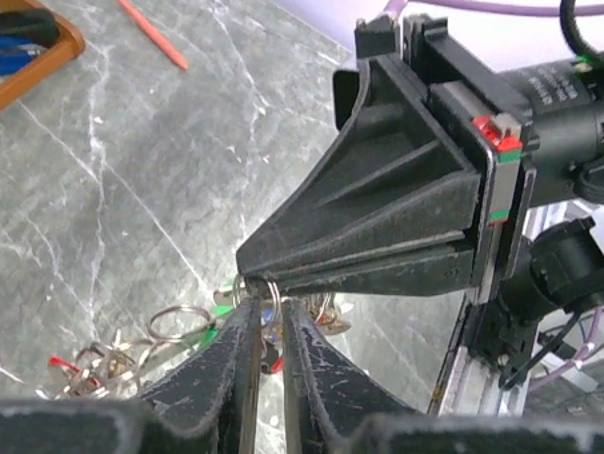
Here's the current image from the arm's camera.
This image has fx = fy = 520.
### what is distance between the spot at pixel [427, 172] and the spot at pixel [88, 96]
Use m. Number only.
0.489

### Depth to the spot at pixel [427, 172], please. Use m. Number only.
0.182

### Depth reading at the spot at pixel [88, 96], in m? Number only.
0.566

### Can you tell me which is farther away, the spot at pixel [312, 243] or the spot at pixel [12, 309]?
spot at pixel [12, 309]

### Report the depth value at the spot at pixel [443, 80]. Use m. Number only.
0.211

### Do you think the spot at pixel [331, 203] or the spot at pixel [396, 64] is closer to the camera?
spot at pixel [331, 203]

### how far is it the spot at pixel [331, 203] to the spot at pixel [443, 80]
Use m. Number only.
0.072

